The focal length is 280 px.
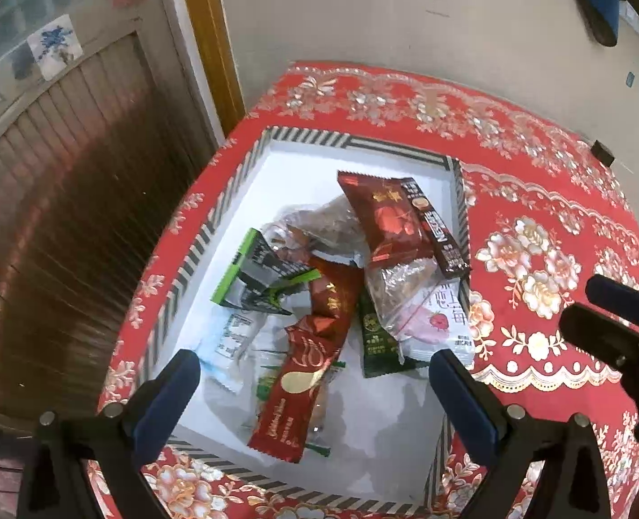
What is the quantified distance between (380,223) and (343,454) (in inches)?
6.41

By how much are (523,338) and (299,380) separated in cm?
20.9

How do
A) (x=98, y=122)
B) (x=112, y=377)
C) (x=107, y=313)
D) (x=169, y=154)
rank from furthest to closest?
(x=169, y=154)
(x=107, y=313)
(x=98, y=122)
(x=112, y=377)

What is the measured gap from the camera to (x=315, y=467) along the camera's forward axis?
157mm

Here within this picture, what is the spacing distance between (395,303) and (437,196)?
0.163m

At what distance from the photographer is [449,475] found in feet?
0.482

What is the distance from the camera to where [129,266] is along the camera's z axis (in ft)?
1.410

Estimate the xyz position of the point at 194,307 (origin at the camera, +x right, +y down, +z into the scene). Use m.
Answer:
(-0.110, 0.041, 0.221)

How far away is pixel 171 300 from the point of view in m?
0.192

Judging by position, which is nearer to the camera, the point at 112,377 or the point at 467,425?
the point at 467,425

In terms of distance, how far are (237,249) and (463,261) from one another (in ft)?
0.649

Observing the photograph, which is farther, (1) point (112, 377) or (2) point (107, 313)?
(2) point (107, 313)

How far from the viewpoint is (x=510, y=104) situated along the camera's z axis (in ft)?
1.445

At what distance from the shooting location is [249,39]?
47.6cm

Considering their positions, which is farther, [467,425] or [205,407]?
[205,407]

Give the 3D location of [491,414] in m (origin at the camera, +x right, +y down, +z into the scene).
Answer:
(0.052, 0.046, 0.062)

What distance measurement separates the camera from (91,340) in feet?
1.116

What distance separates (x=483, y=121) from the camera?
0.380 m

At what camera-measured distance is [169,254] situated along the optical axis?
25.2 centimetres

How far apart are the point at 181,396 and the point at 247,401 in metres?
0.112

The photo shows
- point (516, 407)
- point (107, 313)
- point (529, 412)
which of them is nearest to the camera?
point (516, 407)

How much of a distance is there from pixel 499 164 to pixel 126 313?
68.4 centimetres

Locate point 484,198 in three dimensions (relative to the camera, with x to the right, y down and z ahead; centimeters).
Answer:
(19.9, -7.6, 28.4)
